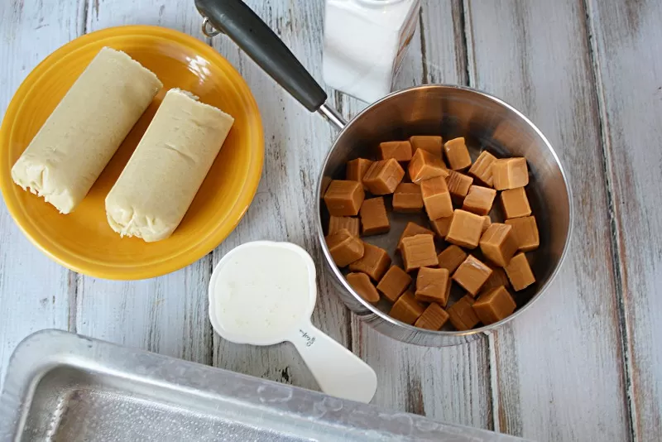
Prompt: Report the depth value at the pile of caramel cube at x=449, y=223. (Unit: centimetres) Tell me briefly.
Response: Roughly 62.9 centimeters.

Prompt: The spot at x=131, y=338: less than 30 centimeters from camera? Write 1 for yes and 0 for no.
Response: 0

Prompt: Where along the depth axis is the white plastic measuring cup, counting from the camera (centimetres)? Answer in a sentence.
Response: The white plastic measuring cup sits about 61.9 centimeters away.

